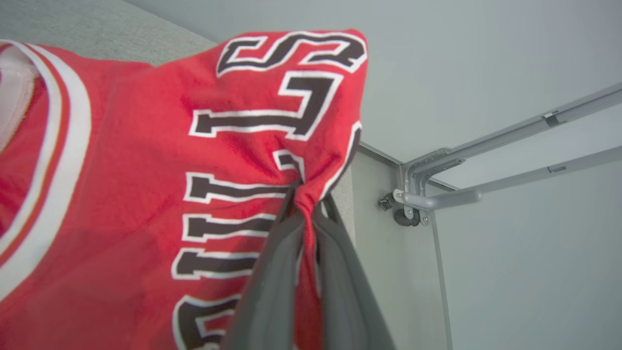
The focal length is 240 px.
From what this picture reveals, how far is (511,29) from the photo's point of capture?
1.417 ft

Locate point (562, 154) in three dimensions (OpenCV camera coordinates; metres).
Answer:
(0.644, -0.046, 0.578)

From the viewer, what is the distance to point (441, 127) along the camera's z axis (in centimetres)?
68.7

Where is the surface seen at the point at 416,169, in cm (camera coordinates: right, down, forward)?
(38.1, -1.1, 84.2)

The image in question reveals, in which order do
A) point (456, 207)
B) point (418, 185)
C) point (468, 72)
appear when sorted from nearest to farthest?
point (468, 72)
point (456, 207)
point (418, 185)

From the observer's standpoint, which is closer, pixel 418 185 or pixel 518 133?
pixel 518 133

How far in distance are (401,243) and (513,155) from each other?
0.418m

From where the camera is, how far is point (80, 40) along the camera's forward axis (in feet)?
0.552

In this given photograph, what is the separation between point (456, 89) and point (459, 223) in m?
0.415

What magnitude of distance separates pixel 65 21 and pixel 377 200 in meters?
0.779

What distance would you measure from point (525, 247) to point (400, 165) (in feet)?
1.387

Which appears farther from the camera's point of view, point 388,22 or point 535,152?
point 535,152

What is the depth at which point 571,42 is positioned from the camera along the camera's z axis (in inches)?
16.83

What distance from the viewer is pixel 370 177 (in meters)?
0.812

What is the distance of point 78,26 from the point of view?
17.1 centimetres

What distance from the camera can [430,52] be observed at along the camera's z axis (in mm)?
494

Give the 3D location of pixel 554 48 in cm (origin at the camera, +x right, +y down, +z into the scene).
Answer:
(48.7, -24.5, 44.6)

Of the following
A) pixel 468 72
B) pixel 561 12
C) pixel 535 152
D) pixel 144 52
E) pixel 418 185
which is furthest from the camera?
pixel 418 185

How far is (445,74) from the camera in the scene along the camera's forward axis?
21.07 inches

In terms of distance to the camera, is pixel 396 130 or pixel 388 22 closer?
pixel 388 22

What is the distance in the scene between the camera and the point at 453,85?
1.831 feet

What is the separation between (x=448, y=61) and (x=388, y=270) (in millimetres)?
575

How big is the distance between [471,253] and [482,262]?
3.8cm
